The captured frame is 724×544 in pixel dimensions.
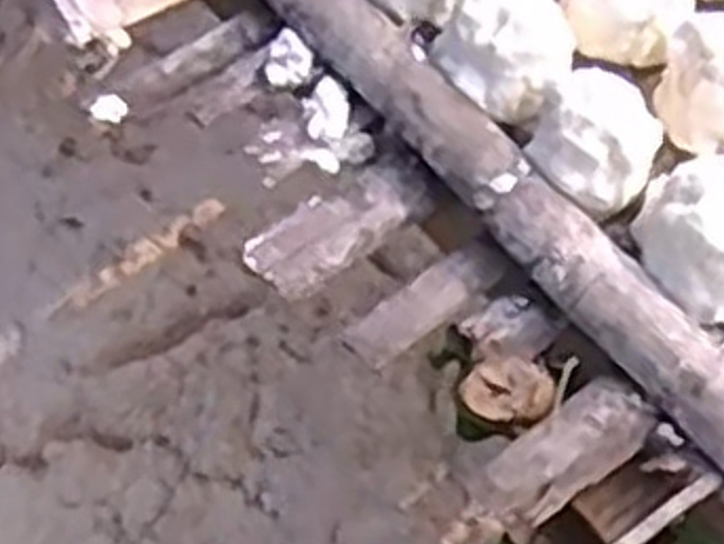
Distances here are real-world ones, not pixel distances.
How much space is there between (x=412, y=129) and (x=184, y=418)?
0.64m

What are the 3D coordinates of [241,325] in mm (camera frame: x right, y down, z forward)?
(-111, 51, 1324)

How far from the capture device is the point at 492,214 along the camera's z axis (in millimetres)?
696

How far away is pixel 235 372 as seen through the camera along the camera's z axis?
129.6 cm

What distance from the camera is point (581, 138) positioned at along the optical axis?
69.1 cm

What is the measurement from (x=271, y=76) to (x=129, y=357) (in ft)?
2.06

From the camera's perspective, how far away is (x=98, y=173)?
140.2cm

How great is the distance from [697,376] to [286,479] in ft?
2.20

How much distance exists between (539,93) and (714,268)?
13.8 centimetres

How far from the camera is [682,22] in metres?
0.74

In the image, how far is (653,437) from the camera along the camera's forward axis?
0.65 m

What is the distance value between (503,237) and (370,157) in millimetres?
98

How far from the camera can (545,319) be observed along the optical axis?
687mm

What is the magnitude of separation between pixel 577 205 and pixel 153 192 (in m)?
0.77

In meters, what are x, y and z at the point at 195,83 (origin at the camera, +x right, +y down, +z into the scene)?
(-0.089, -0.102, 0.770)

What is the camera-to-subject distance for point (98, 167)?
55.30 inches

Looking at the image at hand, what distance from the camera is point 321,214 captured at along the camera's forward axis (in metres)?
0.71

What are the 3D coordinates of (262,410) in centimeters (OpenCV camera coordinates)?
(-8.8, 12.6, 127.6)
